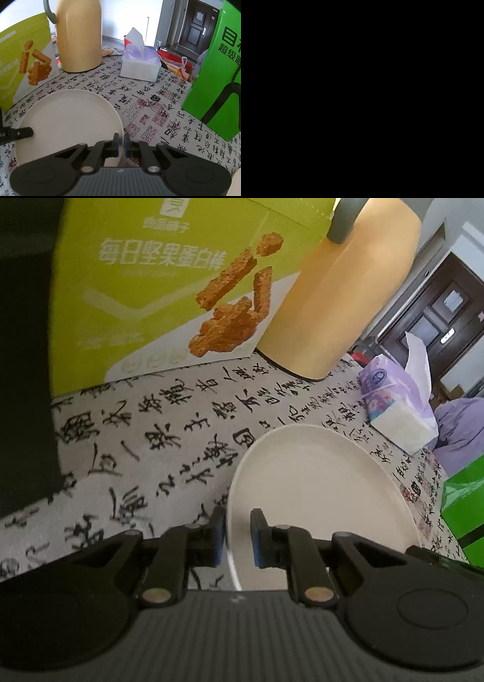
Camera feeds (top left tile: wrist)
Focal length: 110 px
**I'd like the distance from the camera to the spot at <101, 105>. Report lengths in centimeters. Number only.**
18.4

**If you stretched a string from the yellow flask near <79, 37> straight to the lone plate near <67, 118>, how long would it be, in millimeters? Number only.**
209

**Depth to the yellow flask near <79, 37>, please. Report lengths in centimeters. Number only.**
25.4

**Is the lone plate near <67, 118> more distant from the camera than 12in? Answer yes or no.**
no

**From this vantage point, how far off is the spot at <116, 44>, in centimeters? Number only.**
279.1

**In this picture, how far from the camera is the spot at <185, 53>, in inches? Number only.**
123.8

